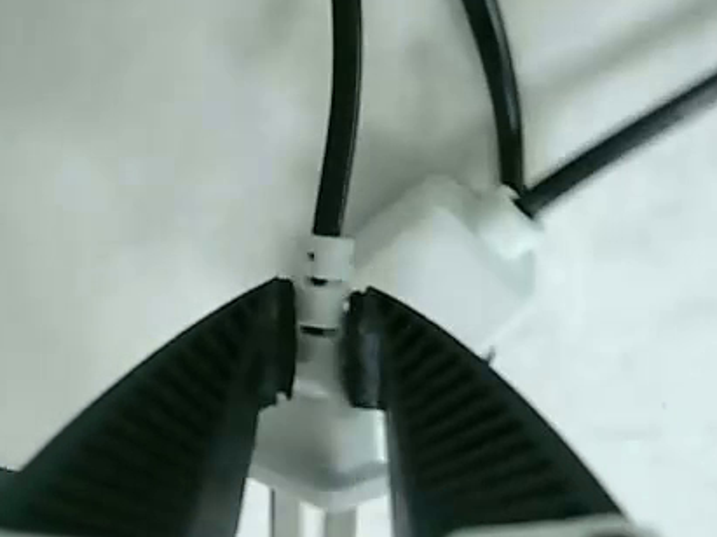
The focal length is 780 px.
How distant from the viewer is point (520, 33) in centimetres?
12.2

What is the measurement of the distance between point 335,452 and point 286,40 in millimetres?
69

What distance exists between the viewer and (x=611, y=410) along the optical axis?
6.66 inches

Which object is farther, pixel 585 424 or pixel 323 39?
pixel 585 424

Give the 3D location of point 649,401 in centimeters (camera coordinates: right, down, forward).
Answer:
(6.1, 2.8, 16.7)

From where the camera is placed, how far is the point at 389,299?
0.433 ft

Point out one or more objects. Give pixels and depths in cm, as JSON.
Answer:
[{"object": "white two-prong plug", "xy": [328, 443], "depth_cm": 13.4}]

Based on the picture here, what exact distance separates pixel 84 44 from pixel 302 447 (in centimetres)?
7.7

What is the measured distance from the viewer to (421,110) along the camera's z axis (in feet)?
0.43

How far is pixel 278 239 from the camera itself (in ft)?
0.50

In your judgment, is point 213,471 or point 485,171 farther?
point 485,171

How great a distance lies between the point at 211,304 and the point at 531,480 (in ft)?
0.29

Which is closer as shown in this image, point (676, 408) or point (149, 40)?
point (149, 40)

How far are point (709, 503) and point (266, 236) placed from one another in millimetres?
118

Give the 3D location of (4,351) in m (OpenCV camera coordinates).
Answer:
(-0.078, 0.018, 0.176)

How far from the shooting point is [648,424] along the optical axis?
0.560ft

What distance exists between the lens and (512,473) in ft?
0.30

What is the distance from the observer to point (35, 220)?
154mm
